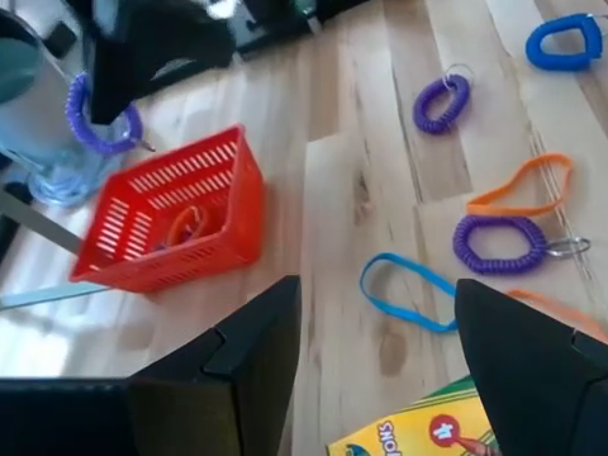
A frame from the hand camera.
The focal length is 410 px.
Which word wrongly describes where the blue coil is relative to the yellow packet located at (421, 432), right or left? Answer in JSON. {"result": "left"}
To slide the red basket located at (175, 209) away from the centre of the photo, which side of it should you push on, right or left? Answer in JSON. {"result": "right"}
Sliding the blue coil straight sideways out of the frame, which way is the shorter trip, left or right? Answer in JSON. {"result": "right"}
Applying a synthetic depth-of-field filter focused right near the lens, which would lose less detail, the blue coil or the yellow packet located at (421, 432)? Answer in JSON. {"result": "the yellow packet"}
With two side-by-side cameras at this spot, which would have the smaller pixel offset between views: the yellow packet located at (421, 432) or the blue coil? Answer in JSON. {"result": "the blue coil"}
